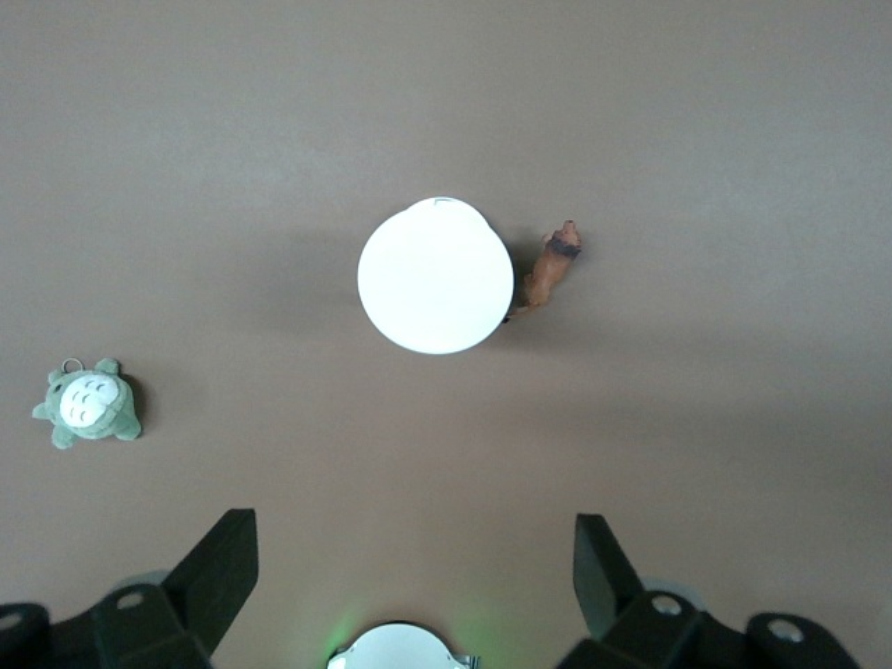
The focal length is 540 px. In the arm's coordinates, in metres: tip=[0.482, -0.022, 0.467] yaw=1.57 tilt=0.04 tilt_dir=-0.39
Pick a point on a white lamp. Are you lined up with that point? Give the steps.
White lamp: pixel (435, 278)
Going straight down, the gripper lands at: (447, 344)
Error right in the picture ≈ -0.003 m
Error up in the picture ≈ 0.079 m
Picture right, in the arm's axes = (cos(yaw), sin(yaw)) = (cos(1.57), sin(1.57)) = (0.001, 1.000)
Picture up, in the arm's axes = (-sin(yaw), cos(yaw)) = (-1.000, 0.001)
Move = error right · picture right + error up · picture up = -0.003 · (0.001, 1.000) + 0.079 · (-1.000, 0.001) = (-0.079, -0.003) m
Goal = tip + move = (0.482, -0.022) + (-0.079, -0.003) = (0.403, -0.025) m
Distance to move = √((-0.079)² + (-0.003)²) = 0.079 m
Lined up (within 0.02 m)? 0.079 ≥ 0.02, so no
